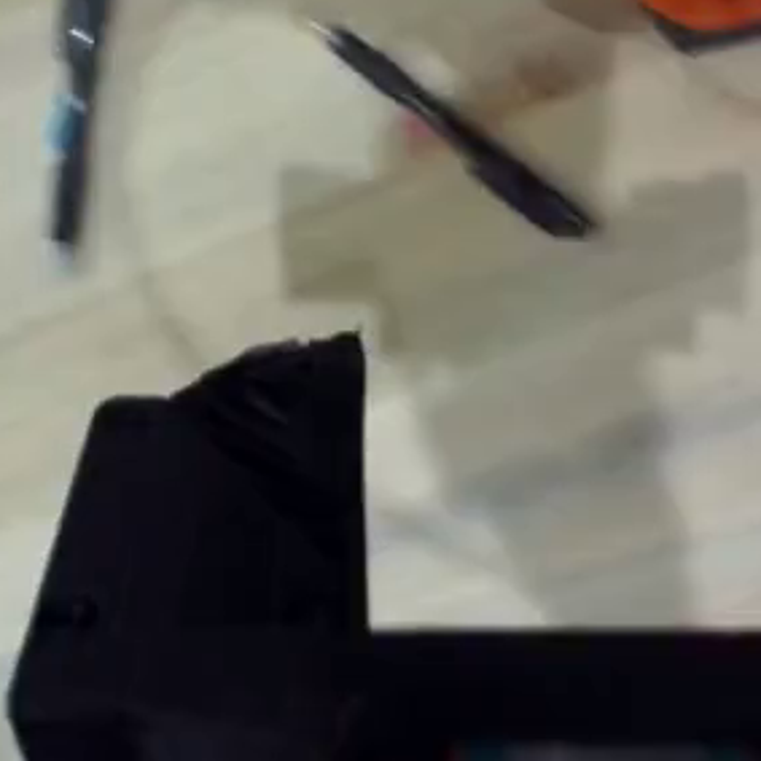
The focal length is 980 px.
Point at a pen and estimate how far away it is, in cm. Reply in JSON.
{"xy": [496, 168], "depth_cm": 40.0}
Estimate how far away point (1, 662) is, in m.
0.461
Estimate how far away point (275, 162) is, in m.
0.409
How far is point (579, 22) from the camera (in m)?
0.392
